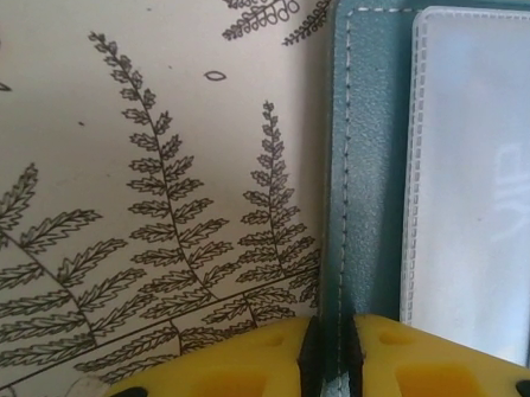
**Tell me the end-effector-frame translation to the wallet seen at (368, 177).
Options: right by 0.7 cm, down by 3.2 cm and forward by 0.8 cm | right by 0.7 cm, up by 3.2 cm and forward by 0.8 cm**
right by 0.7 cm, up by 3.2 cm and forward by 0.8 cm

